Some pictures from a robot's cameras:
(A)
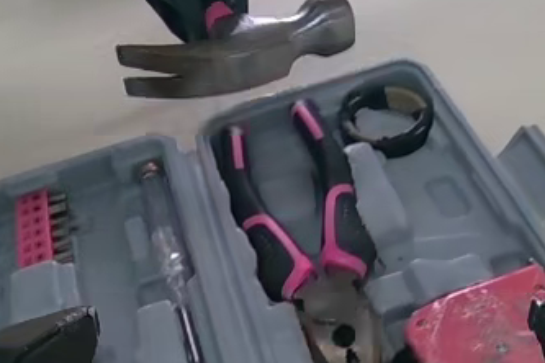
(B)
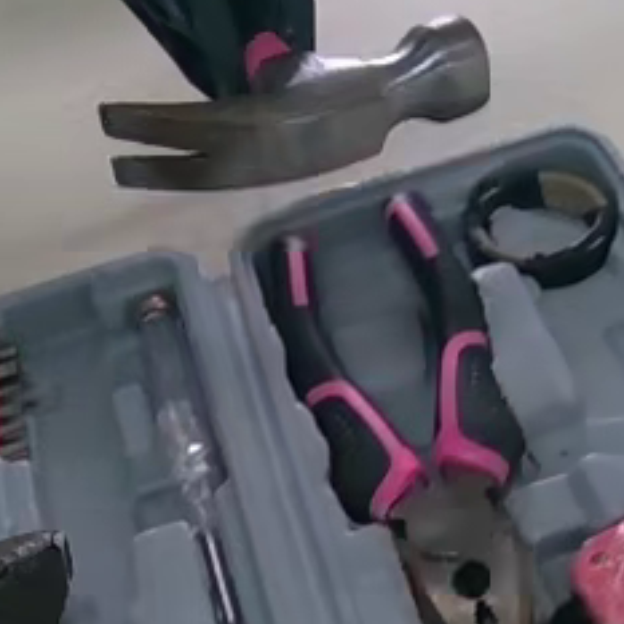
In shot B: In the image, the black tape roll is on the right.
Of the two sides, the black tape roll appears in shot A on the right.
